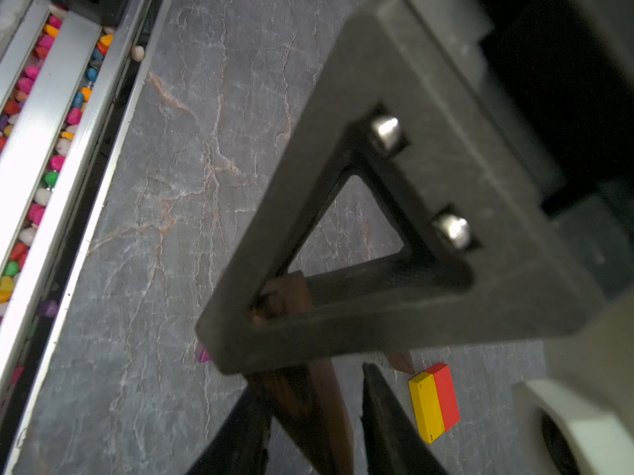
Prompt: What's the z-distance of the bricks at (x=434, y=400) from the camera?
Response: I'd say 31.0 centimeters.

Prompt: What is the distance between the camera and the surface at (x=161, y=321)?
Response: Depth: 19.8 centimeters.

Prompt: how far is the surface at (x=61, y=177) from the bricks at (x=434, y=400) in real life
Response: Looks like 40.0 centimeters.

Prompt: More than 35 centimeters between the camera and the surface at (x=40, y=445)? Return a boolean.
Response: False

